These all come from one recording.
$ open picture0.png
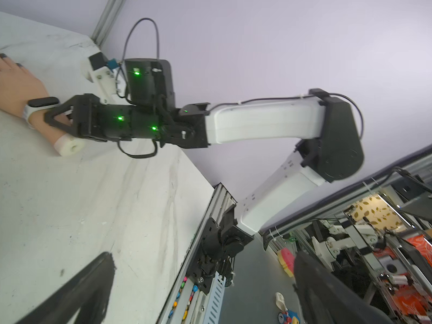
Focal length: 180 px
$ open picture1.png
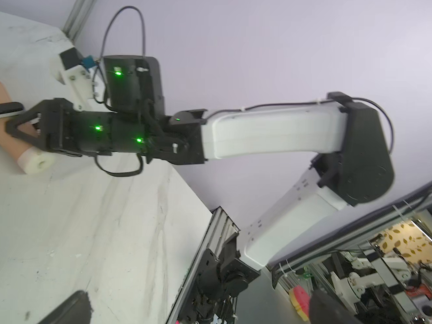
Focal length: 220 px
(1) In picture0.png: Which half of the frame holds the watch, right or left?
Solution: left
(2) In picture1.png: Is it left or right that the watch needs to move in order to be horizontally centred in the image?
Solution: right
